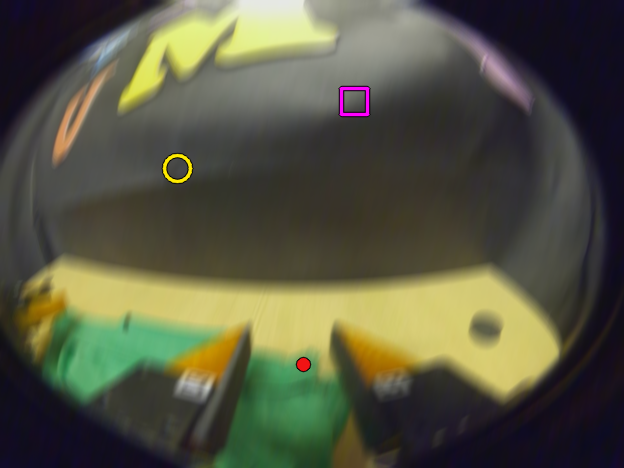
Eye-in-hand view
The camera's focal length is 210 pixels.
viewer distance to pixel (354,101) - 16.1 cm
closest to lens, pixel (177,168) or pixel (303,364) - pixel (303,364)
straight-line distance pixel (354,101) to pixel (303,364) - 28.1 cm
